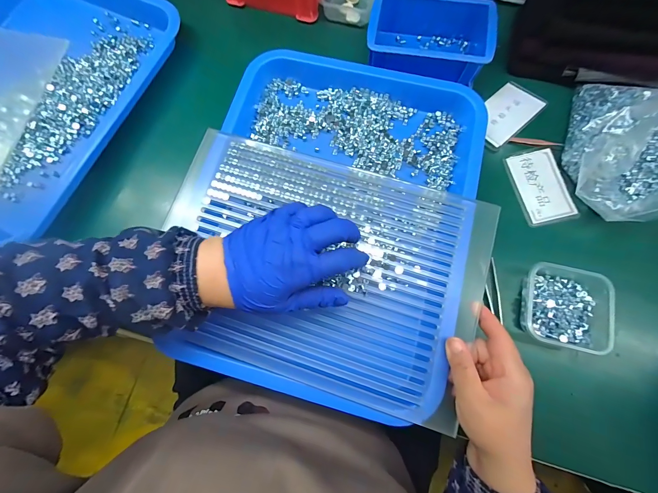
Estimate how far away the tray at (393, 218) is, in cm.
32.7
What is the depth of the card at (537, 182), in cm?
34.9
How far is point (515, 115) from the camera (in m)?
0.371
